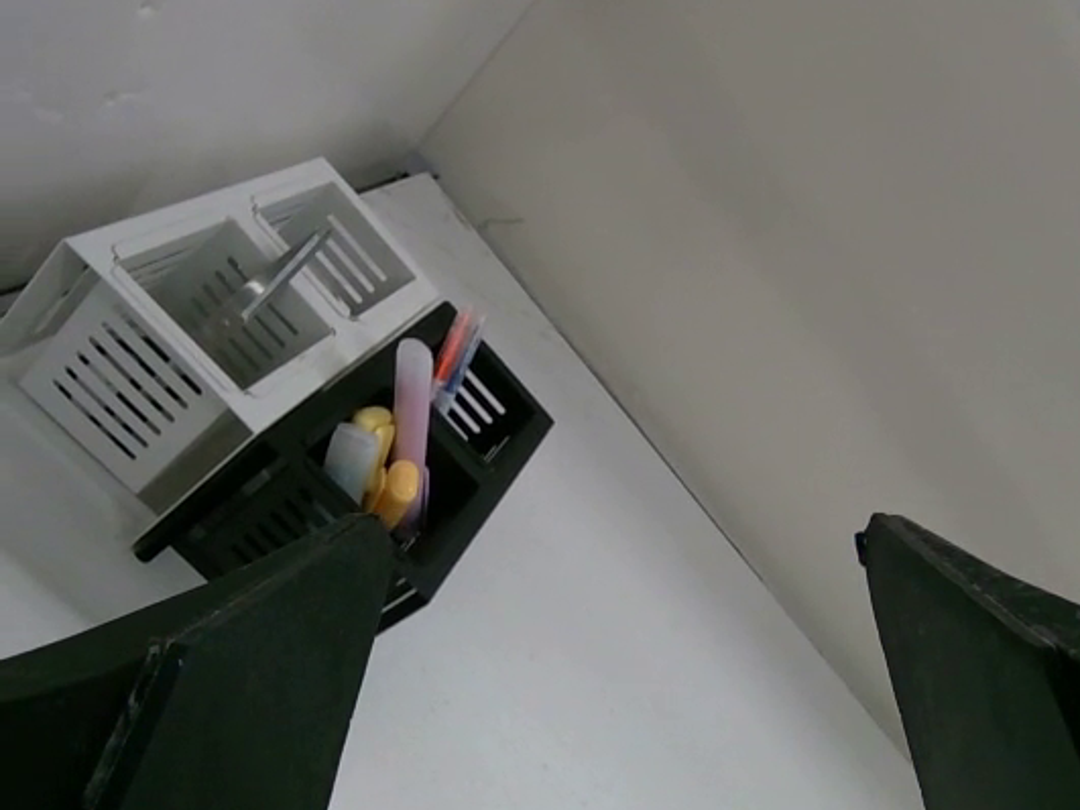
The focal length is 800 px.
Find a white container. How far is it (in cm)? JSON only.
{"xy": [155, 389], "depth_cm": 35.7}
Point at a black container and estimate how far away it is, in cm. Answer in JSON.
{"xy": [273, 493], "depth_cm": 37.6}
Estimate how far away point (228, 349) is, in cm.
40.7
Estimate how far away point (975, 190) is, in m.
0.728
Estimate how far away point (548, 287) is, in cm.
88.5
